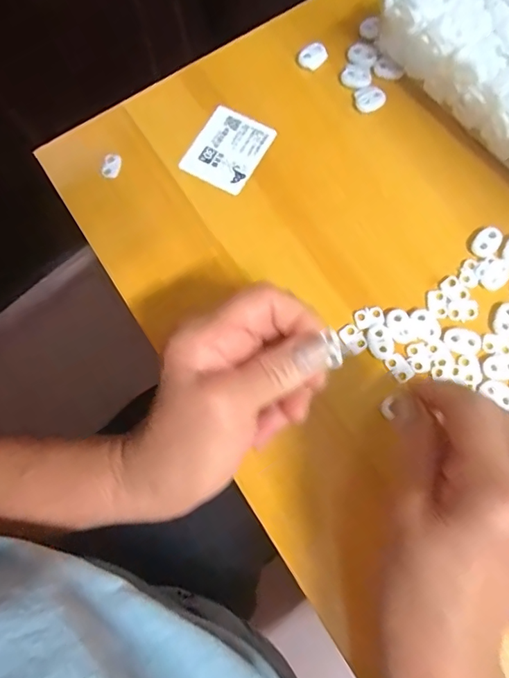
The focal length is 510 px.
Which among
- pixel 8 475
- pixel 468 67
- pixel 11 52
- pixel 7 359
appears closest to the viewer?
pixel 8 475

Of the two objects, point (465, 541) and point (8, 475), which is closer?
point (465, 541)

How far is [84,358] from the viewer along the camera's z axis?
894 mm

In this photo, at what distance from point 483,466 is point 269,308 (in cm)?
11.8

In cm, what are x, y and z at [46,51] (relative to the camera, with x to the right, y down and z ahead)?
(-26.8, -37.1, 65.4)

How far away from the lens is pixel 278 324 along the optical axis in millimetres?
254

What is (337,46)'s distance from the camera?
384 millimetres

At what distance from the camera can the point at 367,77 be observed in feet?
1.222

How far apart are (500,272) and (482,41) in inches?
5.76

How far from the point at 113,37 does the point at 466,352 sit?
668 mm

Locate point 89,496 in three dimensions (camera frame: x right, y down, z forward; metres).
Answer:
(-0.083, 0.079, 0.254)

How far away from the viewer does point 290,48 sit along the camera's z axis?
1.253ft

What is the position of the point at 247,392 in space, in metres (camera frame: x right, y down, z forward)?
(-0.003, 0.025, 0.236)

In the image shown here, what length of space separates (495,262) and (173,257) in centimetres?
21.3

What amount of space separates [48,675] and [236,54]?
39.8 centimetres

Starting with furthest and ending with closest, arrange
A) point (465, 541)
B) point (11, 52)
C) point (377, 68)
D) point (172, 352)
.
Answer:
point (11, 52) → point (377, 68) → point (172, 352) → point (465, 541)

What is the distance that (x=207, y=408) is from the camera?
22.8 centimetres

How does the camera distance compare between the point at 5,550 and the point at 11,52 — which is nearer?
the point at 5,550

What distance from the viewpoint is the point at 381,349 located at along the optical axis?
0.321 metres

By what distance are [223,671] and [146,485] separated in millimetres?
100

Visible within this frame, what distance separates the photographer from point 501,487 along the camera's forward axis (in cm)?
19.6

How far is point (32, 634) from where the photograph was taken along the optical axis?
0.199 m
